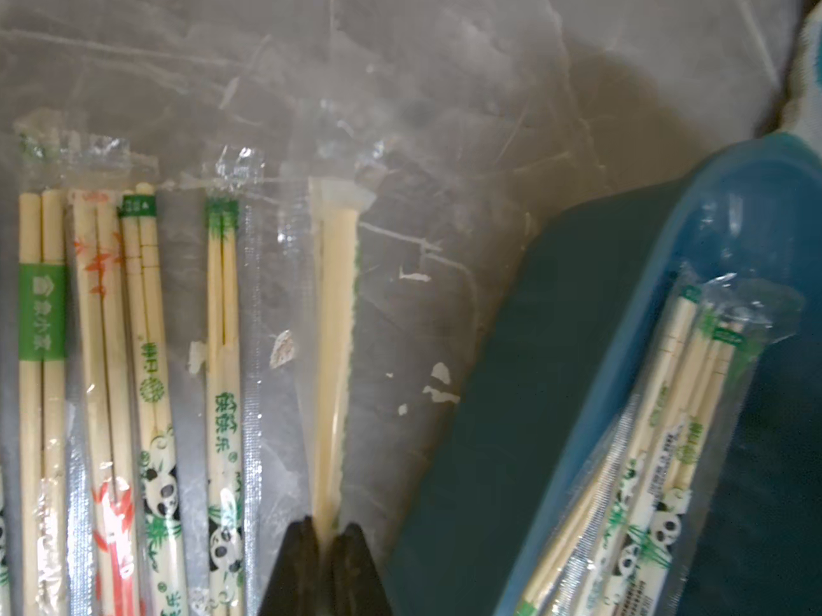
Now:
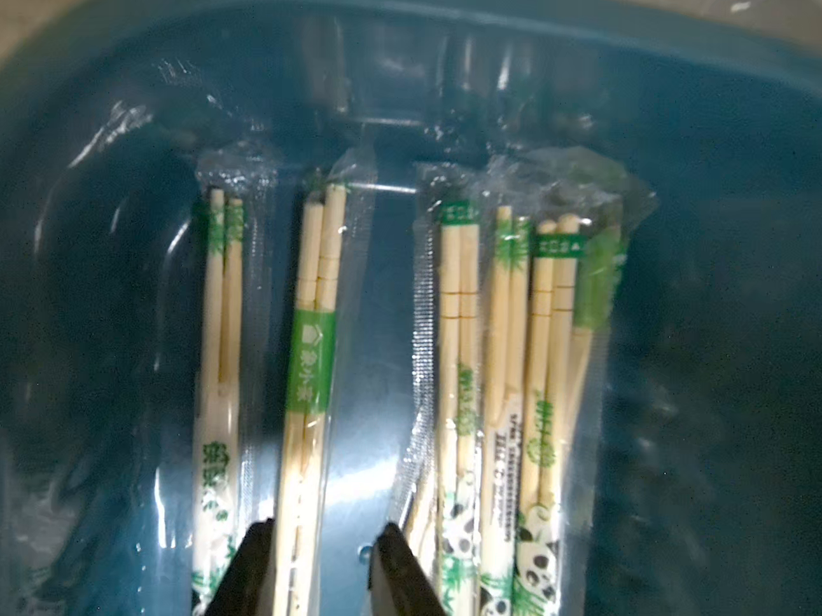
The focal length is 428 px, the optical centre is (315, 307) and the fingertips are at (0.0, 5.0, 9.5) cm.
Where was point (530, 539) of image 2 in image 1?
[665, 510]
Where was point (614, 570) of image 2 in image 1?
[711, 561]
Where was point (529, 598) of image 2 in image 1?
[654, 550]
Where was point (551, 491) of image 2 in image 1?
[687, 481]
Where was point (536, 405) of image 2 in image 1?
[690, 425]
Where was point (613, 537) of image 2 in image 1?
[716, 539]
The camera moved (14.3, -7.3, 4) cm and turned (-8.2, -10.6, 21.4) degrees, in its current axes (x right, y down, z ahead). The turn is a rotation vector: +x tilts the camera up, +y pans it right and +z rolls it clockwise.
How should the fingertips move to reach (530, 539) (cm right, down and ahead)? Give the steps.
Match in image 1: (665, 510)
Lens distortion: small
Without the rotation = (665, 510) rotated by (8.2, 10.6, -21.4) degrees = (855, 297)
Parallax in x = 855 − 530 = 325 px
Pixels from centre = 855 − 315 = 540 px
Depth = (focal length × move right − pixels from centre × move ahead) / parallax = (428 × 14.3 − 540 × 4) / 325 = (6120.4 − 2160) / 325 = 3960.4 / 325 = 12.2 cm
Right of the camera ≈ 6.2 cm
Down from the camera ≈ 6.2 cm
Offset = (right, down, depth) − fingertips = (6.2, 6.2, 12.2) − (0.0, 5.0, 9.5) = (6.2, 1.2, 2.7) cm
Between the fingers? no
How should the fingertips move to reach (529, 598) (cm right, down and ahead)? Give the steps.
Match in image 1: (654, 550)
Lens distortion: small
Without the rotation = (654, 550) rotated by (8.2, 10.6, -21.4) degrees = (851, 344)
Parallax in x = 851 − 529 = 322 px
Pixels from centre = 851 − 315 = 536 px
Depth = (focal length × move right − pixels from centre × move ahead) / parallax = (428 × 14.3 − 536 × 4) / 322 = (6120.4 − 2144) / 322 = 3976.4 / 322 = 12.3 cm
Right of the camera ≈ 6.2 cm
Down from the camera ≈ 7.8 cm
Offset = (right, down, depth) − fingertips = (6.2, 7.8, 12.3) − (0.0, 5.0, 9.5) = (6.2, 2.8, 2.8) cm
Between the fingers? no
